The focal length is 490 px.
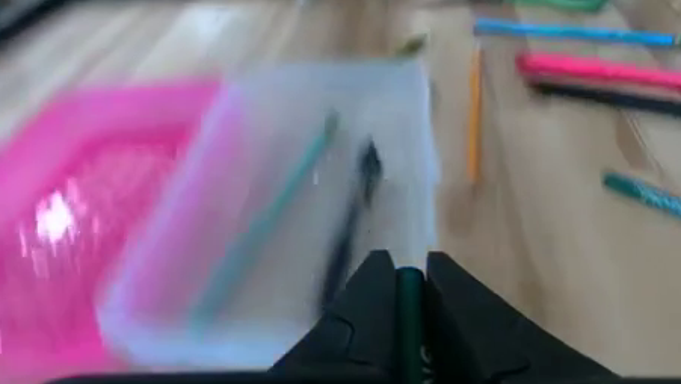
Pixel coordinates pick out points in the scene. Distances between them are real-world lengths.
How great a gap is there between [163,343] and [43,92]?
35.9cm

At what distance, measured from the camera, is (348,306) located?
7.8 centimetres

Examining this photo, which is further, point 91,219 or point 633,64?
point 633,64

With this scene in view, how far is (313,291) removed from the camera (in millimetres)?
247

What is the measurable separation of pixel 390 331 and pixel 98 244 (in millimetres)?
263

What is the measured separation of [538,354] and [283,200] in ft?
0.817

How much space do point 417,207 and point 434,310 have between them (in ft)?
0.658

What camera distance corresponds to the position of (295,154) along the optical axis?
337 millimetres

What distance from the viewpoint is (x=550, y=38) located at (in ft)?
1.421

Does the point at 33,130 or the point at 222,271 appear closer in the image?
the point at 222,271

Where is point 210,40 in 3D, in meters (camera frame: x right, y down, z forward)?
(-0.134, -0.158, 0.518)

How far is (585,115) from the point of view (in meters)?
0.335

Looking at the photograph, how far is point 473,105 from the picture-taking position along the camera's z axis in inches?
14.13

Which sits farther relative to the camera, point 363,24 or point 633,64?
point 363,24

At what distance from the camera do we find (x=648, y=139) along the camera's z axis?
12.00 inches

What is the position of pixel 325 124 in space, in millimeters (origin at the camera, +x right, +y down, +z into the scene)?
(-10, -49, 357)

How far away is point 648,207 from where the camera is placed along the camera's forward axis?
0.852ft
